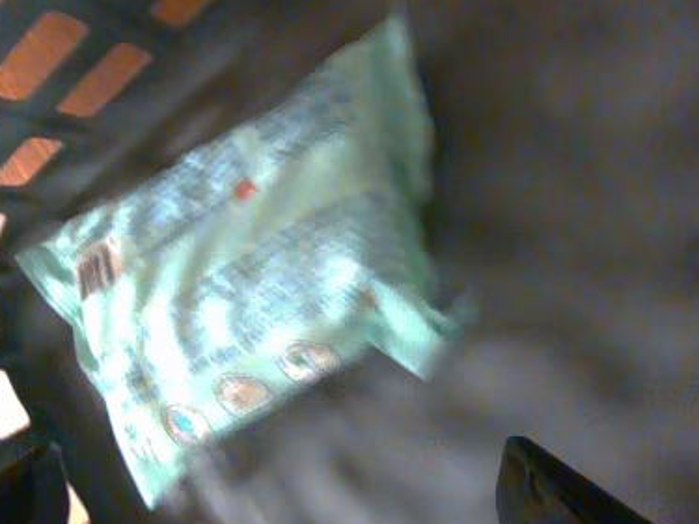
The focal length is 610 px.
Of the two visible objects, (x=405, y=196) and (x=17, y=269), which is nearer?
(x=405, y=196)

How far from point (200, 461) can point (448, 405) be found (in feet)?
0.266

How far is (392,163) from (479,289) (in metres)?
0.053

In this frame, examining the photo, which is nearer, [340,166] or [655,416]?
[340,166]

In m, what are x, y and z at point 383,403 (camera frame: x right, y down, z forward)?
(0.009, 0.039, 0.171)

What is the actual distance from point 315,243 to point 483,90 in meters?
0.065

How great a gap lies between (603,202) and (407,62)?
0.196ft

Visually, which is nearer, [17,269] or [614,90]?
[614,90]

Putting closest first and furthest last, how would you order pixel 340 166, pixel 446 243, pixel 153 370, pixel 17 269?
pixel 340 166
pixel 153 370
pixel 446 243
pixel 17 269

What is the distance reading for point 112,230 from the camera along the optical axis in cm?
15.4

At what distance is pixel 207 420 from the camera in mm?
139

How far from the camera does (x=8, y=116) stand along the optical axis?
13.8cm

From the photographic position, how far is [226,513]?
7.39 inches

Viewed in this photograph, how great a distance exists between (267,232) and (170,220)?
3.1 centimetres

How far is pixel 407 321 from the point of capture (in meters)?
0.117

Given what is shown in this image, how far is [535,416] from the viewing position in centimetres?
16.0

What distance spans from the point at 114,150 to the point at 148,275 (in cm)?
5.0

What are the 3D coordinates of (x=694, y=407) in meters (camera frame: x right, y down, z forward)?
(0.080, 0.034, 0.149)

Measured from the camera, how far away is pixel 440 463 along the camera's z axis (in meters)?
0.168

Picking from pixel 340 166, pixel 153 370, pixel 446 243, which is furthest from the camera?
pixel 446 243

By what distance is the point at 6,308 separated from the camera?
181mm

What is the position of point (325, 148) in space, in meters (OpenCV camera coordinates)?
(-0.005, -0.023, 0.122)

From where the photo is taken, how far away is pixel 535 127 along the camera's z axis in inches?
6.00
